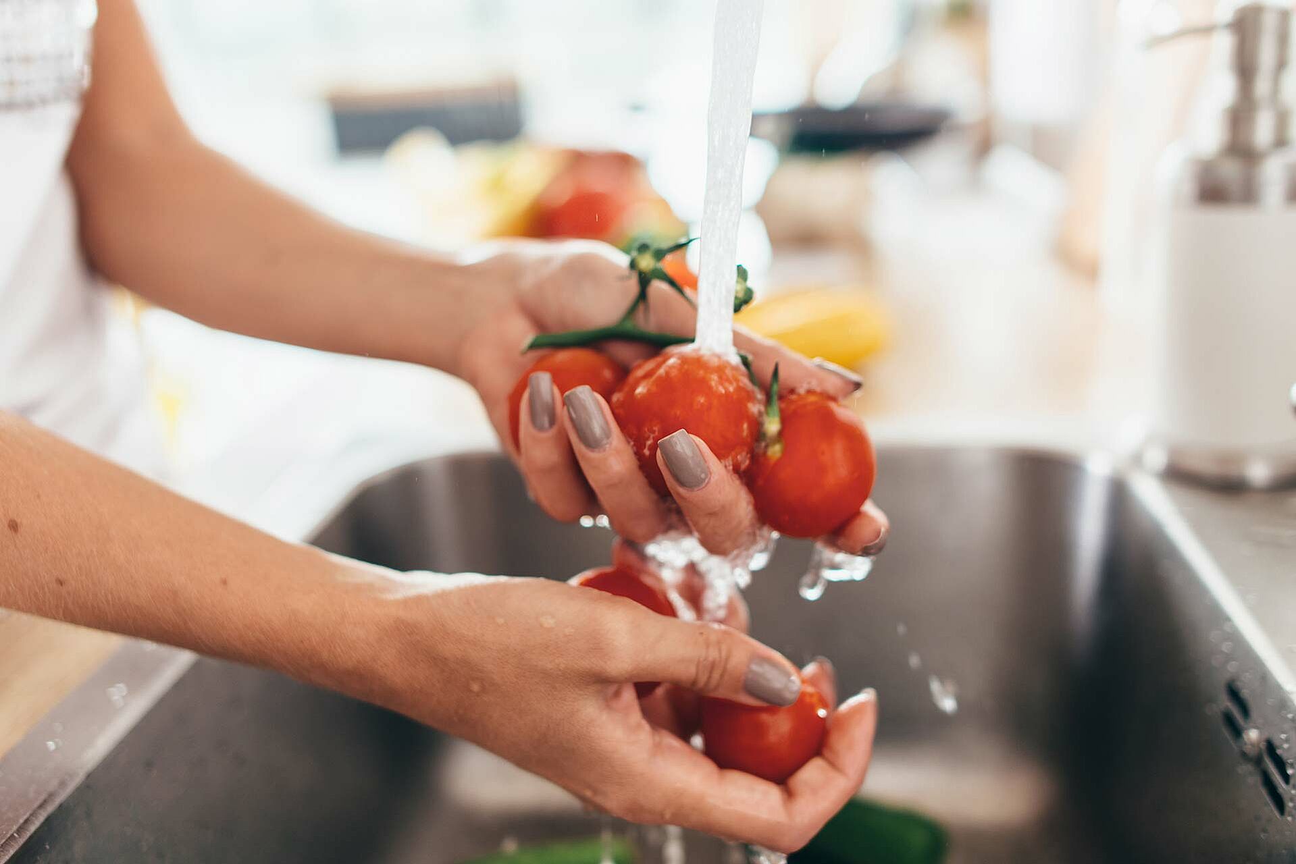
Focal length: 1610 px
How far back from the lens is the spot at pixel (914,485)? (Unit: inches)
30.3 inches
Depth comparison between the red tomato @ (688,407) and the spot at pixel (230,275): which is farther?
the spot at pixel (230,275)
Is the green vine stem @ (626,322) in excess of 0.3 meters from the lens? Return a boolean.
true
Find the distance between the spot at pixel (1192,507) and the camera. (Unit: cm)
68.3 centimeters
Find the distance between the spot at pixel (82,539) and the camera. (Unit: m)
0.500 meters
